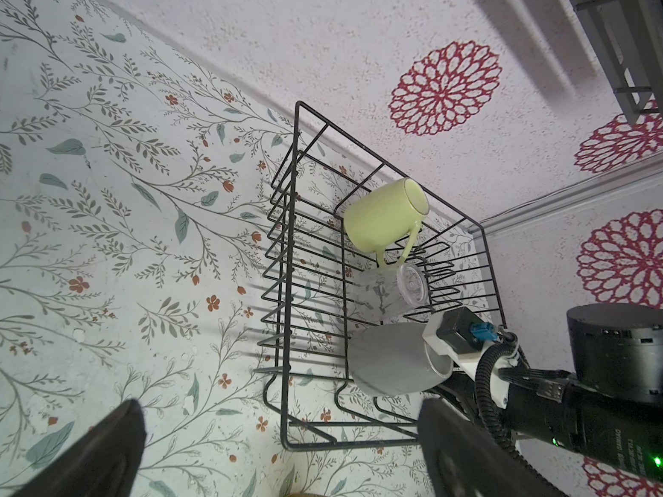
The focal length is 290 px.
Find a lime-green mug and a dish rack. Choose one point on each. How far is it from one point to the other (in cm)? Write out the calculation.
Lime-green mug: at (385, 216), depth: about 39.9 cm
Dish rack: at (314, 258), depth: about 41.9 cm
Difference in the image plane: about 11.3 cm
Depth difference = 41.9 - 39.9 = 2.0 cm
Distance = sqrt(difference in the image plane^2 + depth difference^2) = sqrt(11.3^2 + 2.0^2) = 11.5 cm
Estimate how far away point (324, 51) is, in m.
0.429
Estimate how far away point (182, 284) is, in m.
0.308
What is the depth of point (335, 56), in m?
0.433
